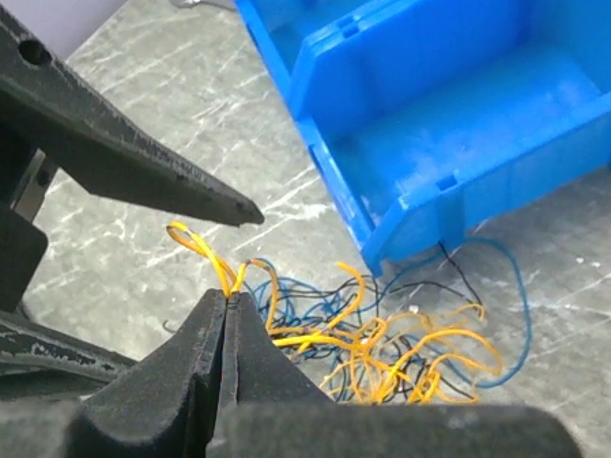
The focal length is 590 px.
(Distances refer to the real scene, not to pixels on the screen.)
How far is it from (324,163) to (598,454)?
0.269 metres

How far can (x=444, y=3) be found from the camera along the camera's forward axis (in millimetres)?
440

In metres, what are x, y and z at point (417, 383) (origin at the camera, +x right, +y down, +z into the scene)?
(0.079, 0.111, 0.434)

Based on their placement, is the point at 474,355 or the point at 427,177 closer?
the point at 474,355

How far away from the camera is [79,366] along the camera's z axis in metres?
0.146

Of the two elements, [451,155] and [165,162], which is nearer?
[165,162]

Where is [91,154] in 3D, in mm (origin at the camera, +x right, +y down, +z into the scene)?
(-64, -22, 172)

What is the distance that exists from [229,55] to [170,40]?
8.5 centimetres

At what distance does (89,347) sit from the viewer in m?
0.149

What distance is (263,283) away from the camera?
501mm

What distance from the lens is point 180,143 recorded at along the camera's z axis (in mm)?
591

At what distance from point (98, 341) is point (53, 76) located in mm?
412

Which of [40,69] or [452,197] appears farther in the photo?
[452,197]

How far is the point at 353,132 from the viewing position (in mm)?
527

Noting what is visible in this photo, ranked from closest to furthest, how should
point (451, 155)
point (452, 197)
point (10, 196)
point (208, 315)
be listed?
point (208, 315) → point (10, 196) → point (452, 197) → point (451, 155)

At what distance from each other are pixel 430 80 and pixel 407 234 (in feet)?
0.518

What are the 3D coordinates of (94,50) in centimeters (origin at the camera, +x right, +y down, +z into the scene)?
(-25.4, -21.4, 68.7)

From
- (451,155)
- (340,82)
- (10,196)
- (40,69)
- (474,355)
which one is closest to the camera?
(40,69)

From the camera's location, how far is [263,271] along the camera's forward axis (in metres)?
0.508

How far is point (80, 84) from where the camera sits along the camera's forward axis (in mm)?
163

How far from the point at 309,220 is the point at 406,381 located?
0.515 ft

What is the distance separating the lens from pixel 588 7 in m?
0.441

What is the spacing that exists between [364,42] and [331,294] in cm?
19.6
